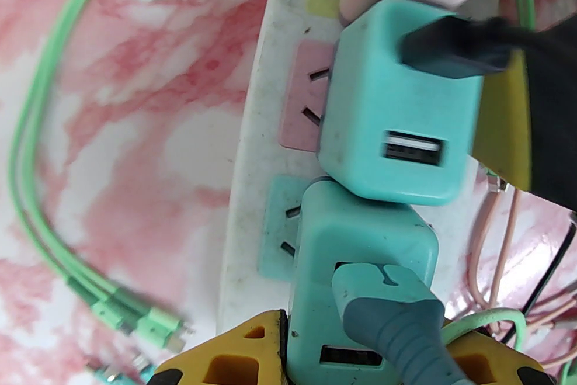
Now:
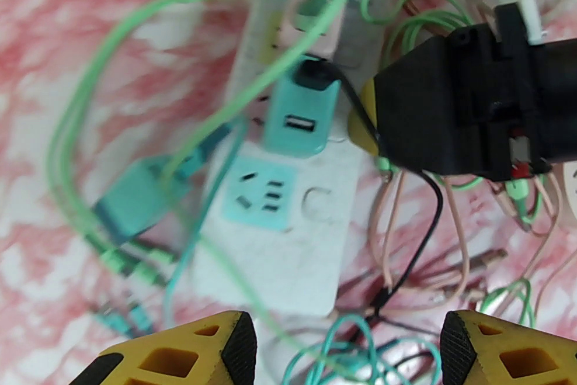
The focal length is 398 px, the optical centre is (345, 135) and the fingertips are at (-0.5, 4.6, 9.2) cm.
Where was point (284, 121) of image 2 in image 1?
[383, 142]
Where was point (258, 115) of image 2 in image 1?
[312, 105]
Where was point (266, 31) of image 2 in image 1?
out of view
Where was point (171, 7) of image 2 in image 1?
out of view
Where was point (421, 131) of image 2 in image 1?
out of view
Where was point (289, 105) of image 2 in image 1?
[392, 109]
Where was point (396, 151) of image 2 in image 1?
[565, 186]
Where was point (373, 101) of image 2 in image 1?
[523, 93]
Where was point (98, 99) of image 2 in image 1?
[64, 84]
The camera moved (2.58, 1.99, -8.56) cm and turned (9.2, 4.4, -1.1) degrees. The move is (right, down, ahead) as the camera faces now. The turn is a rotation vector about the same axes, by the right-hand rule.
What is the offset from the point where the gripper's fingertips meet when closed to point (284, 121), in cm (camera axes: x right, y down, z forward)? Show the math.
In image 1: (383, 142)
Lens distortion: small
Corrected for the turn = (383, 142) rotated by (-9.2, -4.4, 1.1) degrees = (352, 207)
Disparity in y = 207 - 121 = 86 px
Pixels from centre = 207 - 135 = 72 px
Depth = (focal length * move down - pixels from centre * move ahead) / disparity = (398 * 1.99 - 72 * (-8.56)) / 86 = (792.02 - (-616.32)) / 86 = 1408.34 / 86 = 16.4 cm
Right of the camera = (x - centre x) * depth / focal length = (284 - 345) * 16.4 / 398 = -2.5 cm
Down from the camera = (y - centre y) * depth / focal length = (121 - 135) * 16.4 / 398 = -0.6 cm
Offset = (right, down, depth) - fingertips = (-2.5, -0.6, 16.4) - (-0.5, 4.6, 9.2) = (-2.0, -5.2, 7.2) cm
Is that point where the fingertips would close? no
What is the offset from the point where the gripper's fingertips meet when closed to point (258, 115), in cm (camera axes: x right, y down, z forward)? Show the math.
In image 1: (312, 105)
Lens distortion: small
Corrected for the turn = (312, 105) rotated by (-9.2, -4.4, 1.1) degrees = (281, 168)
Disparity in y = 168 - 115 = 53 px
Pixels from centre = 168 - 135 = 33 px
Depth = (focal length * move down - pixels from centre * move ahead) / disparity = (398 * 1.99 - 33 * (-8.56)) / 53 = (792.02 - (-282.48)) / 53 = 1074.5 / 53 = 20.3 cm
Right of the camera = (x - centre x) * depth / focal length = (258 - 345) * 20.3 / 398 = -4.4 cm
Down from the camera = (y - centre y) * depth / focal length = (115 - 135) * 20.3 / 398 = -1.0 cm
Offset = (right, down, depth) - fingertips = (-4.4, -1.0, 20.3) - (-0.5, 4.6, 9.2) = (-3.9, -5.6, 11.1) cm
Is that point where the fingertips would close? no
